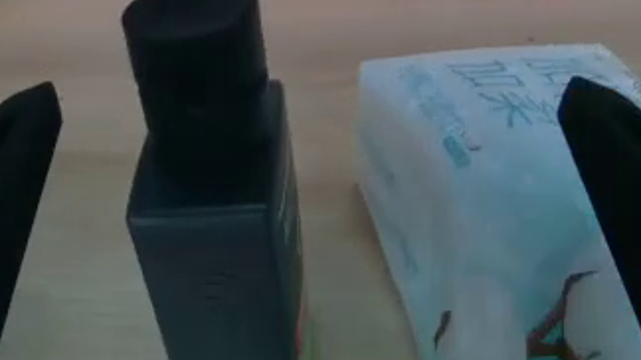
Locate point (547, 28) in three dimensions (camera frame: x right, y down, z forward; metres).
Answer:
(0.132, -0.089, 0.383)

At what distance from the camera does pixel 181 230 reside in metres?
0.120

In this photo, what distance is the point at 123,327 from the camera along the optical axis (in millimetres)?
234

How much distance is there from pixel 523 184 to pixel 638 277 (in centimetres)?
7.7

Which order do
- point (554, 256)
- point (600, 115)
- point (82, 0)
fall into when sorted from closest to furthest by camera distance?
point (600, 115), point (554, 256), point (82, 0)

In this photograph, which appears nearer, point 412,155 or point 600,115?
point 600,115

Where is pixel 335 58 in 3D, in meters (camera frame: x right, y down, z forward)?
(0.008, -0.071, 0.375)

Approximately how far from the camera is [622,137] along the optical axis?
10.7 centimetres

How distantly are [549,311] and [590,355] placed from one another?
0.013 metres

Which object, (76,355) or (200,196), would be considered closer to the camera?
(200,196)

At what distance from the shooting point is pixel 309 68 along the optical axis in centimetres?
36.8

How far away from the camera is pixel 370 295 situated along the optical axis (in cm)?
23.9

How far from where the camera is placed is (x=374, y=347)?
0.222 m

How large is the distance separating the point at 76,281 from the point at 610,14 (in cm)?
33.2

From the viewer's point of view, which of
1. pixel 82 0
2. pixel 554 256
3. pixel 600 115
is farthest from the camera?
pixel 82 0

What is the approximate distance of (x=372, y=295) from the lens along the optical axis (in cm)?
23.9

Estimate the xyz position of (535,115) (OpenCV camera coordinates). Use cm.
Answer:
(6.4, -2.0, 19.9)

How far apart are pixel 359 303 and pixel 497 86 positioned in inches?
3.55

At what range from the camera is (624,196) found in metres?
0.106

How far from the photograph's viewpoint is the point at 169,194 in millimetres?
121

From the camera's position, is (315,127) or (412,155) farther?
(315,127)

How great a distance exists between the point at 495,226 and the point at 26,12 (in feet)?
1.352

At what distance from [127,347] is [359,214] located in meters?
0.105
